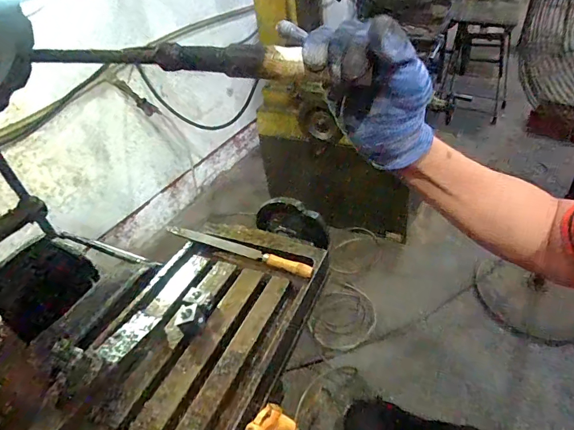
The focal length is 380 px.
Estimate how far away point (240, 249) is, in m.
0.608
